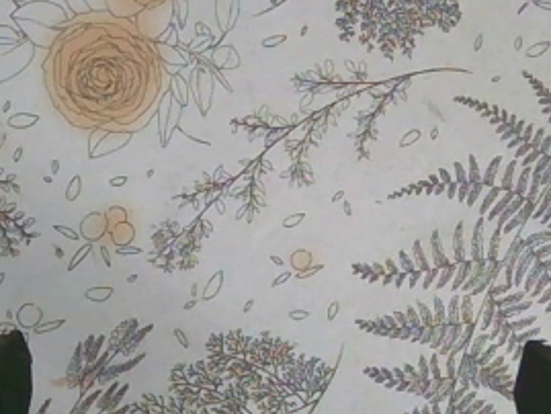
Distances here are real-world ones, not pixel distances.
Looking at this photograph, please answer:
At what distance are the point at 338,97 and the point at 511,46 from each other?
0.223ft

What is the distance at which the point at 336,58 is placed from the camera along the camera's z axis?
0.315m

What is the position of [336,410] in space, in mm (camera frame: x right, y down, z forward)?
(22, 73, 312)

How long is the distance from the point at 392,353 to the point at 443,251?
0.042 m

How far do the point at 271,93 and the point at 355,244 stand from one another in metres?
0.061

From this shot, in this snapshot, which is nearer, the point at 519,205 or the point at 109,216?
the point at 109,216

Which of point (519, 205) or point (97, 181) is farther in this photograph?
point (519, 205)

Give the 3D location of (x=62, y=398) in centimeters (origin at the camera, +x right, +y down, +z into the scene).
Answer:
(-7.2, 6.5, 29.6)

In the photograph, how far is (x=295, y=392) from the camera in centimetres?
31.0

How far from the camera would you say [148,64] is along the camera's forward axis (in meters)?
0.303

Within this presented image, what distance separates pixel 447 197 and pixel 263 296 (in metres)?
0.076

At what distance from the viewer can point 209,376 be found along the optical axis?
0.305 meters

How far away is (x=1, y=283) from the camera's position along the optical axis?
0.963ft

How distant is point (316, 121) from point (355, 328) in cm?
7.5

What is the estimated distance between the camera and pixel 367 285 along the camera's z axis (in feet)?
1.033

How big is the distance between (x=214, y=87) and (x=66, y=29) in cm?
5.3

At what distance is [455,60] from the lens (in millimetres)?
322

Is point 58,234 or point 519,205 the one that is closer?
point 58,234

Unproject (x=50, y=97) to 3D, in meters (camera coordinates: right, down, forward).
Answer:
(-0.075, -0.036, 0.298)

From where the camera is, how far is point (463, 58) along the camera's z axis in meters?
0.323

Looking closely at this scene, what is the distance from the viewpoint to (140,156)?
0.302m
